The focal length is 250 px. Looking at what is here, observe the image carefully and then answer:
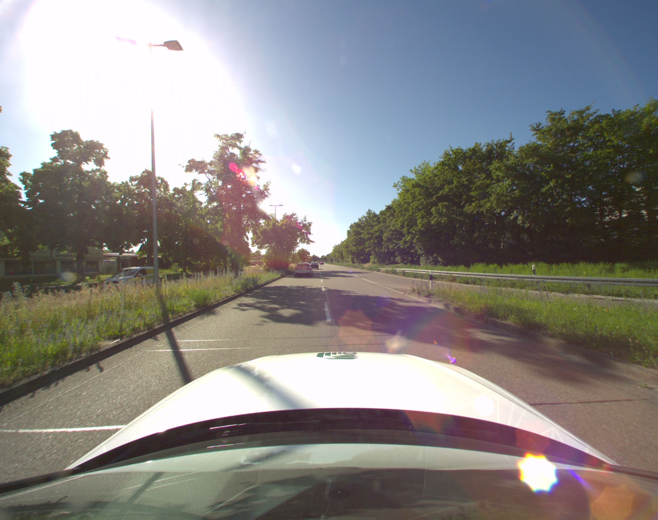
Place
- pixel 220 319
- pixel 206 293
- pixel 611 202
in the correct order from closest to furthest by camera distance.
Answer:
pixel 220 319, pixel 206 293, pixel 611 202

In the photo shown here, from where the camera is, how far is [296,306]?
827 centimetres

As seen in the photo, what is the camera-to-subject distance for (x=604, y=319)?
14.4 ft

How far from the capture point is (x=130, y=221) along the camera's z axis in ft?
90.8

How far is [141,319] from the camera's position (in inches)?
222

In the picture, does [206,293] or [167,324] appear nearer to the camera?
[167,324]

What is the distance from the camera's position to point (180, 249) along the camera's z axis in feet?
143

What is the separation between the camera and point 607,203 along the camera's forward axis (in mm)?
17270

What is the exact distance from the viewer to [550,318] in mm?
4885

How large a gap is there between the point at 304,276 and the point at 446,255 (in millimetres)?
16088

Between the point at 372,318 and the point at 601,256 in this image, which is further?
the point at 601,256

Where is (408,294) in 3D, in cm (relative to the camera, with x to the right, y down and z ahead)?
(329, 158, 1086)

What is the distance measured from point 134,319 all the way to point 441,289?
30.3ft

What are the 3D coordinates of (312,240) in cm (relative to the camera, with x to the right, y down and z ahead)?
(-401, -334, 4684)

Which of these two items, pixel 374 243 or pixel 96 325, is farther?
pixel 374 243

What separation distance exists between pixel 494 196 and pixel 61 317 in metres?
23.3

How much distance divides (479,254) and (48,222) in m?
38.4

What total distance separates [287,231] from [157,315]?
1110 inches

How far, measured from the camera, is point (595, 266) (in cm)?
1559

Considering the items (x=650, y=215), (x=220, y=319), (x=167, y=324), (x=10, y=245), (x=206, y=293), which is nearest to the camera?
(x=167, y=324)

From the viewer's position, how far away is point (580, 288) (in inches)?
441

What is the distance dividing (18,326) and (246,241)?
2963 inches

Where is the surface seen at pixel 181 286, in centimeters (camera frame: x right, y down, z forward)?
(-590, 106, 953)
